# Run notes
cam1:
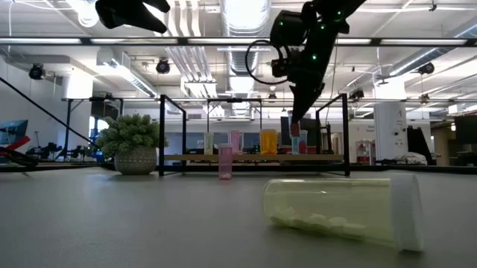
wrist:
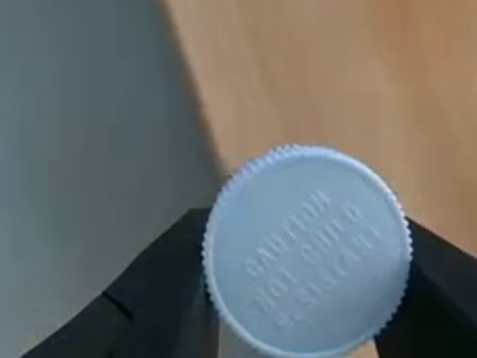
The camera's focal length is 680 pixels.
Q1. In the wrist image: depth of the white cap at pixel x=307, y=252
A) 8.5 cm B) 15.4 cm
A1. A

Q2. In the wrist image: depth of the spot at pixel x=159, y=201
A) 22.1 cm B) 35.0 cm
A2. A

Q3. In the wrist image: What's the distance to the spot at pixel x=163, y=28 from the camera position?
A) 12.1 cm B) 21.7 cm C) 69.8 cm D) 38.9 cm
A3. B

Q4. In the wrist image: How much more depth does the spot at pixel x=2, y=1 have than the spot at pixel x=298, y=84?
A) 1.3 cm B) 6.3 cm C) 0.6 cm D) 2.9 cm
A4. D

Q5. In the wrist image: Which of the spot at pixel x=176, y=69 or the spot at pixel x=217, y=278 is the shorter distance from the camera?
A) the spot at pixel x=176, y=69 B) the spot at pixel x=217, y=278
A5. B

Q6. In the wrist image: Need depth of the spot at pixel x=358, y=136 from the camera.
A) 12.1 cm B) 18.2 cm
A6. B

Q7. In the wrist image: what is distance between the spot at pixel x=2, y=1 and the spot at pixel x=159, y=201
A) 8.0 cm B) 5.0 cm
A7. A

